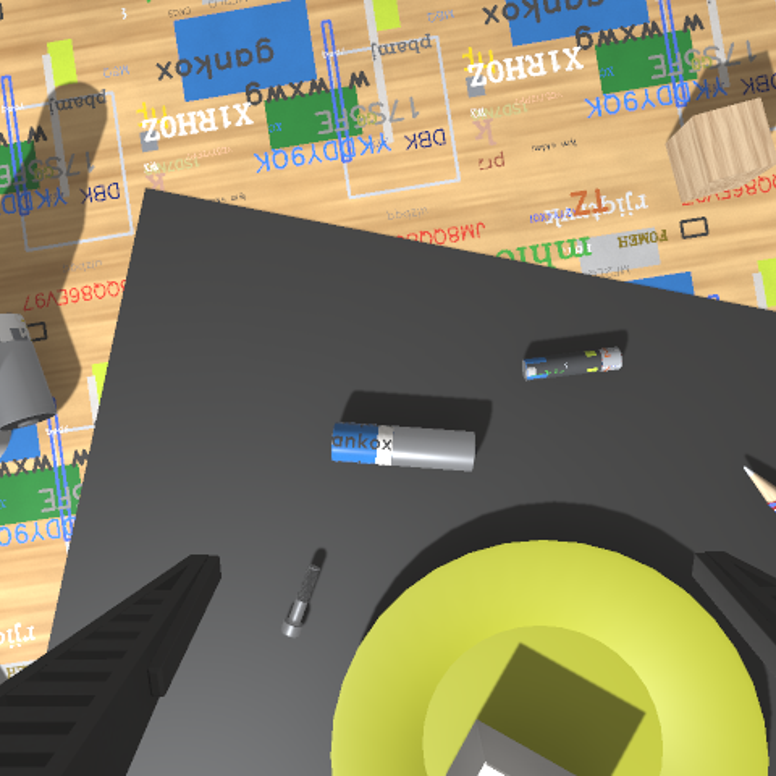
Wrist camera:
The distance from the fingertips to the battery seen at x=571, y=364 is 193 mm.
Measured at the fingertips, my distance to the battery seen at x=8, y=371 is 252 mm.
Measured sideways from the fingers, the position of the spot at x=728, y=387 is 147 mm to the right.
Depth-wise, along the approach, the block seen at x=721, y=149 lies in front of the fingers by 187 mm.
